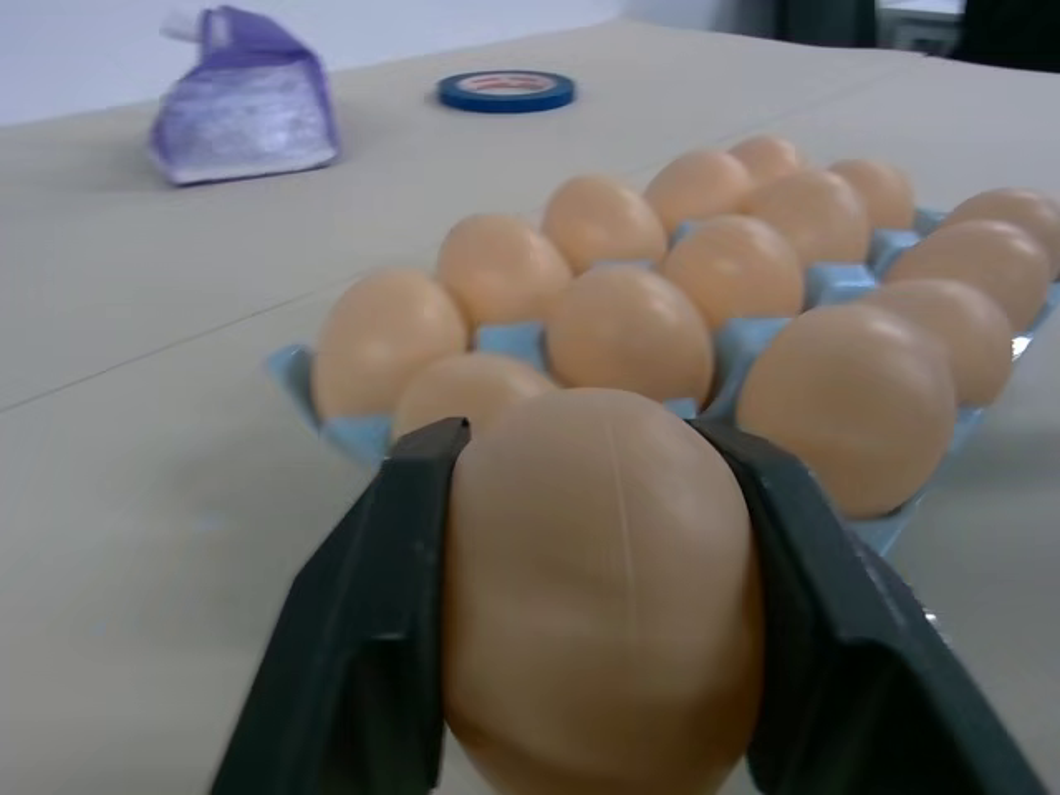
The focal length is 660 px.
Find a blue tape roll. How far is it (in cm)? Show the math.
Pixel: (505, 86)
Edges: (436, 91), (573, 91)
Span in the image = 573 - 436 = 137 px
Real span ≈ 11.0 cm
Depth = focal length · real span / span in the image = 660 · 11.0 / 137 = 53.0 cm
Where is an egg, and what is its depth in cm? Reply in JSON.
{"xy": [598, 595], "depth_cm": 6.4}
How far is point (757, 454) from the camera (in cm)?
8.0
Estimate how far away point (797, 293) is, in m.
0.183
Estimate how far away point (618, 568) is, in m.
0.064
